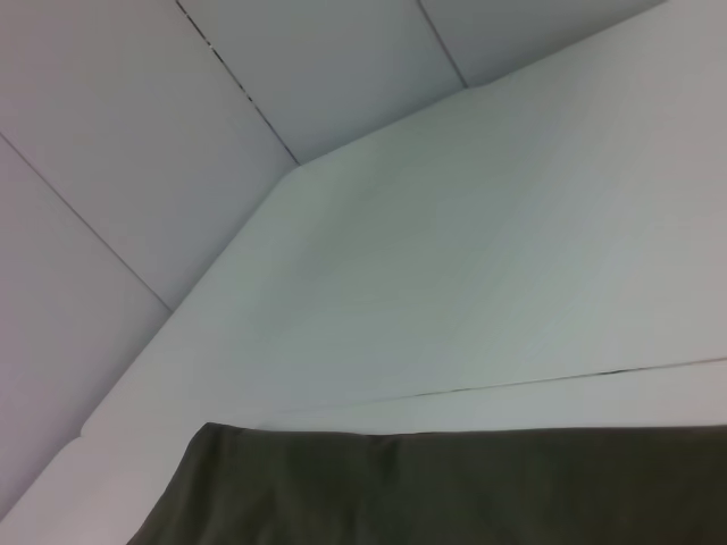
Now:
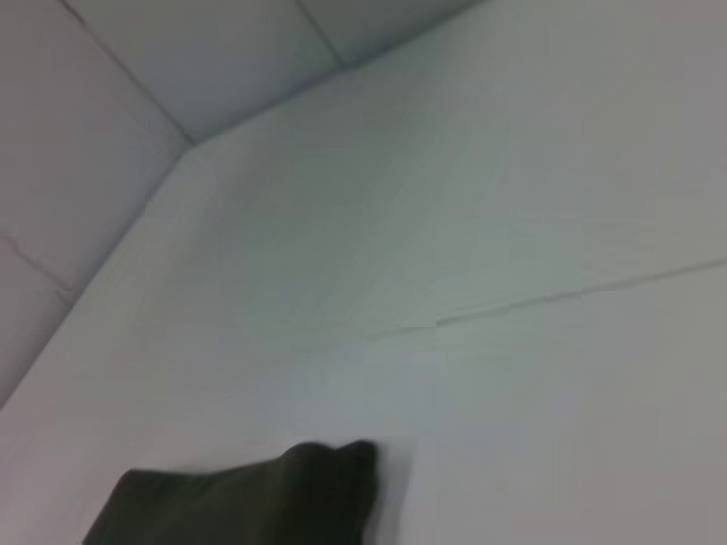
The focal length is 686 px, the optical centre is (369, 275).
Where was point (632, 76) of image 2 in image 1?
out of view
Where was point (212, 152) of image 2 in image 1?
[318, 172]
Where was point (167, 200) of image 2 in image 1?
[270, 218]
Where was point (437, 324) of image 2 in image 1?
[605, 372]
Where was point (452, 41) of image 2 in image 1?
[595, 60]
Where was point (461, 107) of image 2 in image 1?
[614, 127]
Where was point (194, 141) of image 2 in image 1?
[299, 161]
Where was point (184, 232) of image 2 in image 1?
[287, 251]
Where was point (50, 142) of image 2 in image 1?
[160, 153]
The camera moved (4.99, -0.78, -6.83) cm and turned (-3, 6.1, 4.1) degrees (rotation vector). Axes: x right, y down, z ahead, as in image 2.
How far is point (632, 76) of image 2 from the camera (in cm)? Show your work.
In image 1: out of view, so can't triangulate
Estimated depth ~ 57.9 cm
